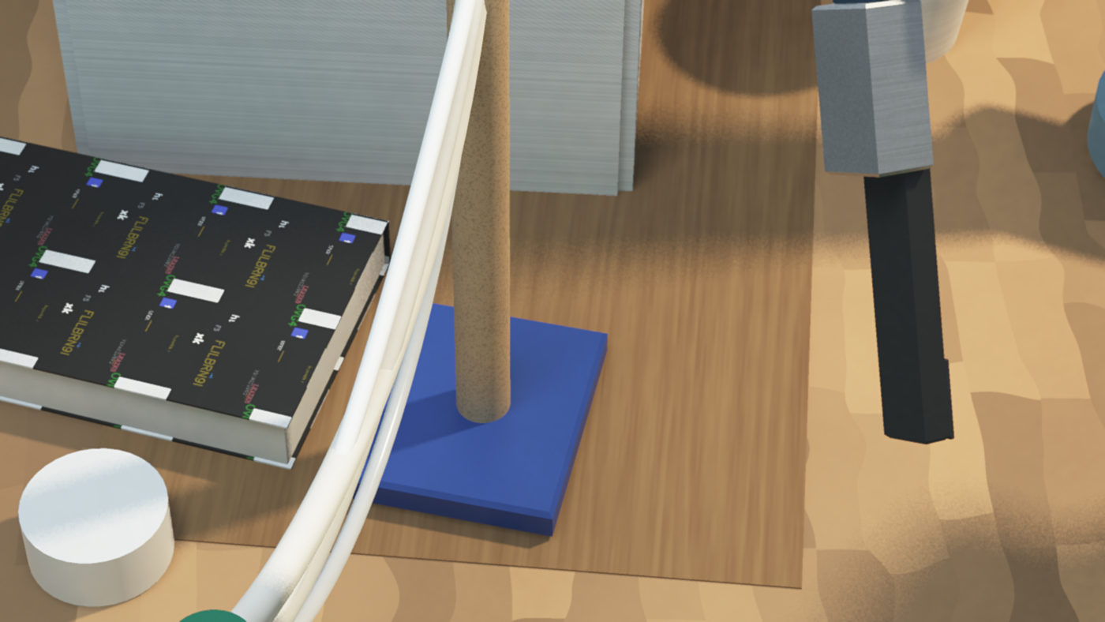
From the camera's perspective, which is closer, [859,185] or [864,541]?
[864,541]

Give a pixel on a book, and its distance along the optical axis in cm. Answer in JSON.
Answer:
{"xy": [176, 301], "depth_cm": 113.1}

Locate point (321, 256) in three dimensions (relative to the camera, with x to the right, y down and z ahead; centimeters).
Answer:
(-10.1, -2.4, 115.0)

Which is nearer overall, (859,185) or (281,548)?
(281,548)

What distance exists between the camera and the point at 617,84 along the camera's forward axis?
3.835 ft

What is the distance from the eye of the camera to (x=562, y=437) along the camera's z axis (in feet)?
3.594

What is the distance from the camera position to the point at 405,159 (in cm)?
120.9

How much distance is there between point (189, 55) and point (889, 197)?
1.739ft

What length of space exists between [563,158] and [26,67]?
274 millimetres

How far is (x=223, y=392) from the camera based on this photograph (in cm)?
109.5

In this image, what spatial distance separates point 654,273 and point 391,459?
16.7 cm

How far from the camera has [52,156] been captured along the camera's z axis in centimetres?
119.3

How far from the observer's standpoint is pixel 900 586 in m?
1.064

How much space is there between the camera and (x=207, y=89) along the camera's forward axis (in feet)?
3.891

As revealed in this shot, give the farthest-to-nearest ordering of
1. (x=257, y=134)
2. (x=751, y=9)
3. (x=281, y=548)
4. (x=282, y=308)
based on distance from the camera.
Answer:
(x=751, y=9) > (x=257, y=134) > (x=282, y=308) > (x=281, y=548)

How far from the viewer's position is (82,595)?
1.046 metres

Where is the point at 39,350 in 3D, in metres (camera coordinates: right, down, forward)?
(-0.216, 0.016, 1.111)

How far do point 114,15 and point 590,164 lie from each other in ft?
0.734
